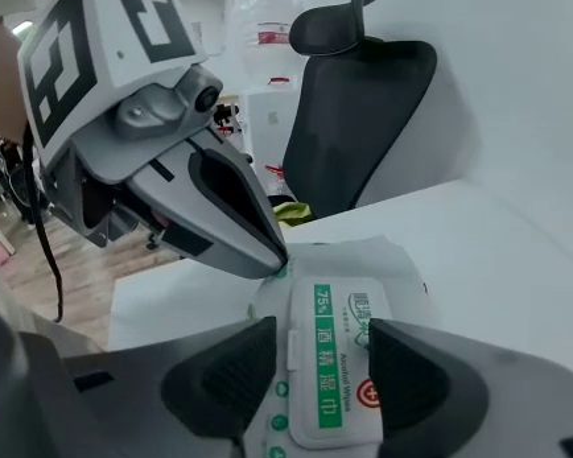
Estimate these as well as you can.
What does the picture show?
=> It shows two grippers at a pack of alcohol wipes on a white table, with a black office chair behind it.
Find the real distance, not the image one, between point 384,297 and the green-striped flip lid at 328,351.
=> Looks like 0.055 meters.
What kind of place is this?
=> It looks like an indoor office or lab space with a white table and a wood-look floor.
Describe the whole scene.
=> A pack of alcohol wipes lies on a white table, between the dark jaws of a gripper in the foreground. Another grey and white gripper with black-and-white square markers reaches in from the left and touches the pack. Behind the table are a black office chair, a large clear bottle and a white wall.
